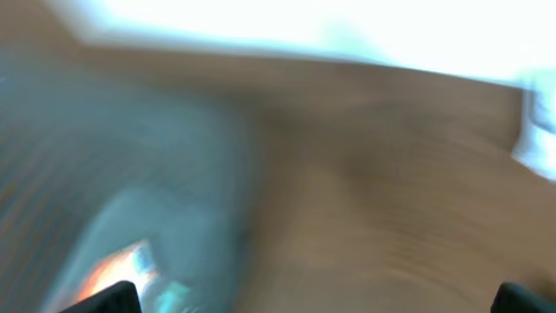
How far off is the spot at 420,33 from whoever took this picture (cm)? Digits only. 54.3
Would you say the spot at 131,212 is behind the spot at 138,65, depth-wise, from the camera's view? No.
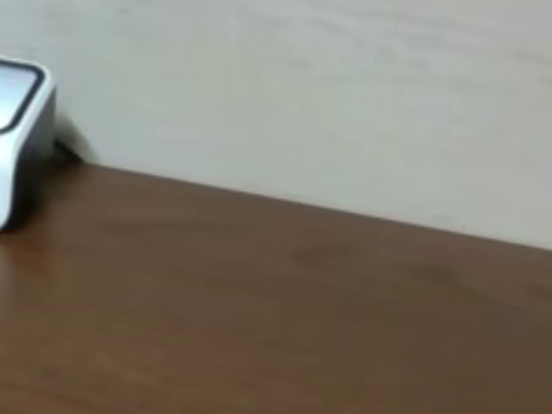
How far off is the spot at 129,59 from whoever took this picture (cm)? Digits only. 59.3
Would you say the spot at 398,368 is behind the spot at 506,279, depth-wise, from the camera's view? No.
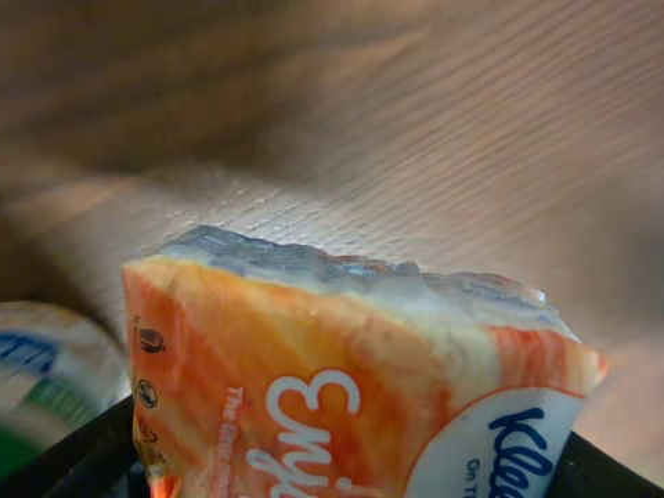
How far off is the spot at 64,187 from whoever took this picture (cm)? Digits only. 13.7
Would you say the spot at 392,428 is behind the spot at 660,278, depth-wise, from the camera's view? No.
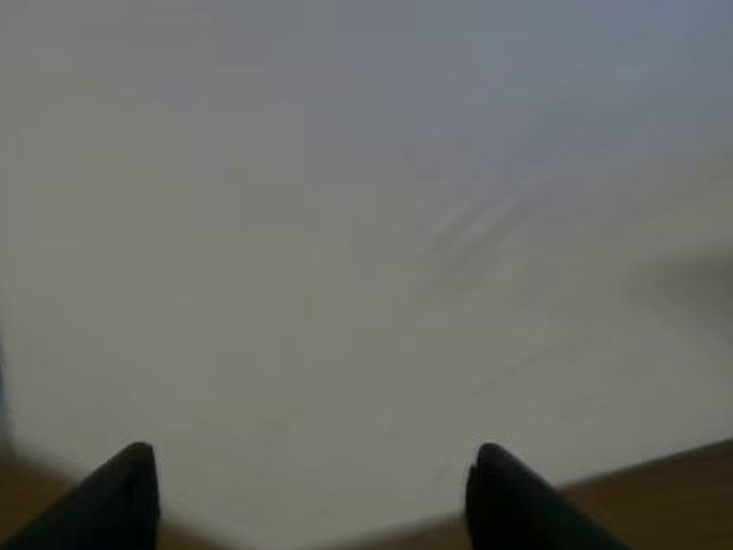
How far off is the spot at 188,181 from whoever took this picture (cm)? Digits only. 22.1
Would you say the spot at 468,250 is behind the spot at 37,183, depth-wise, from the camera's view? No.
